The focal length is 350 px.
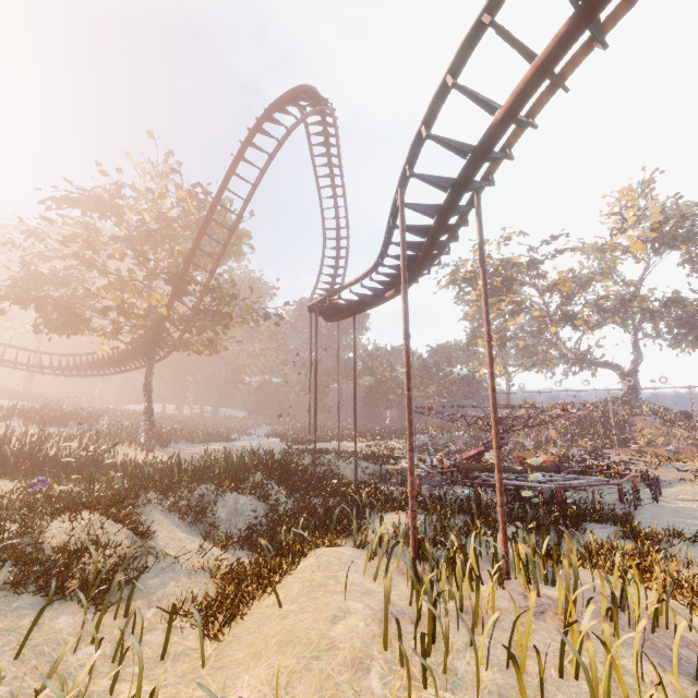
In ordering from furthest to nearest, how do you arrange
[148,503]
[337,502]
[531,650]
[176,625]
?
[337,502] > [148,503] > [176,625] > [531,650]

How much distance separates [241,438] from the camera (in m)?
40.3

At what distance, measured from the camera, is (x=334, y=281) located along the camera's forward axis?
95.5ft

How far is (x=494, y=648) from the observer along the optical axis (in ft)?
16.6

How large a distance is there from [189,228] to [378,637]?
25613mm

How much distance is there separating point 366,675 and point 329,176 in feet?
97.4

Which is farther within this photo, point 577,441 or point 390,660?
point 577,441

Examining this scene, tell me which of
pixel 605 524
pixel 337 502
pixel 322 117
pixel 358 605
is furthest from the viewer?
pixel 322 117

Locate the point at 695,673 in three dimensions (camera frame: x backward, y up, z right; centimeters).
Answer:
(-503, -467, 499)

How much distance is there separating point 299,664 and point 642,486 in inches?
825

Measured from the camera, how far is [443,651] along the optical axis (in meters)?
4.85

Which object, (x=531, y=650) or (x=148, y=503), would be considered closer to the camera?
(x=531, y=650)

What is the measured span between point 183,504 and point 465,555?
363 inches

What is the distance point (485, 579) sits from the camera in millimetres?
7781

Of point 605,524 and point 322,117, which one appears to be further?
point 322,117

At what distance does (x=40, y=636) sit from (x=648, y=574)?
12.4m

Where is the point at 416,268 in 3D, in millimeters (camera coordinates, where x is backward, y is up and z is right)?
(-11547, 2652, 2219)

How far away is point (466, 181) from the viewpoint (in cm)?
777

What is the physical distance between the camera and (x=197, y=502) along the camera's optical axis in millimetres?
12055

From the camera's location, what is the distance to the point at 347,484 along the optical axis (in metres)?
19.2

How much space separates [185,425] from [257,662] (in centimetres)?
4900

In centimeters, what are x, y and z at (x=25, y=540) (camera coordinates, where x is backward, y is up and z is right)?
(-740, -406, -686)

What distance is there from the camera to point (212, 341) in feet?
81.1
